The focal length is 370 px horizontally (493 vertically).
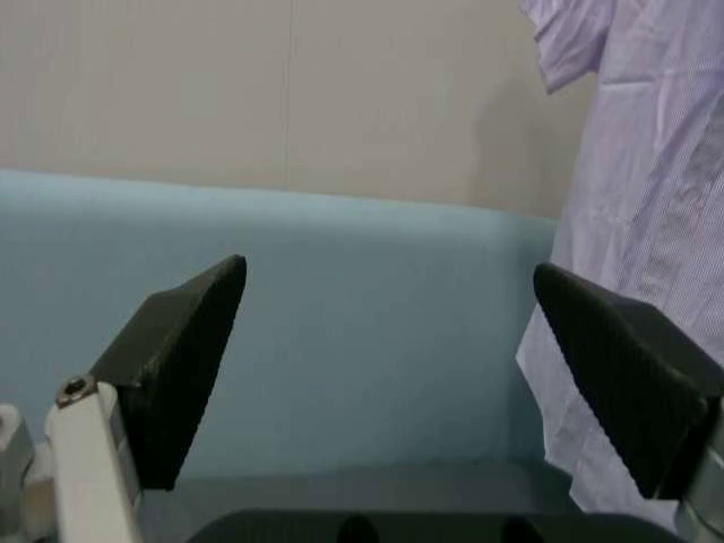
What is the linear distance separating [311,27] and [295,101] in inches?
3.82

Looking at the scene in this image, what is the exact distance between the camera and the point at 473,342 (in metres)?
0.63

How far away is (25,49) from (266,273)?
0.46m

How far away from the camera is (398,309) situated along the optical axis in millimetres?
592

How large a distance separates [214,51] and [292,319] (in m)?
0.37

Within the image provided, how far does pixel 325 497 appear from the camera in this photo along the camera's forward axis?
0.58m

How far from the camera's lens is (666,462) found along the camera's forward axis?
0.08 metres

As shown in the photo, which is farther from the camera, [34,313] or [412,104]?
[412,104]

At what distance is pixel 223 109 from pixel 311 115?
0.15 m

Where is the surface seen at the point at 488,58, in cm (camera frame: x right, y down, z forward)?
(24.8, -30.8, 69.6)

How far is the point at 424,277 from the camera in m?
0.59

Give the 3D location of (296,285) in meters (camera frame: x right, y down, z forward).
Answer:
(-0.093, 0.014, 0.555)

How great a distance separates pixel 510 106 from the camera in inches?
28.50

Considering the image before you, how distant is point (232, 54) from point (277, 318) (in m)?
0.35

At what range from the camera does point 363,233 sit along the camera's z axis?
563mm

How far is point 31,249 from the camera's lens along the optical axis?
0.48 metres

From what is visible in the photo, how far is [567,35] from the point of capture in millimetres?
474

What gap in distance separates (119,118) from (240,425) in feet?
1.42

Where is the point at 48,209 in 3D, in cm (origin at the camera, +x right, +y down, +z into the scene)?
(-41.5, -6.4, 48.5)

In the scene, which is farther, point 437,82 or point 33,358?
point 437,82
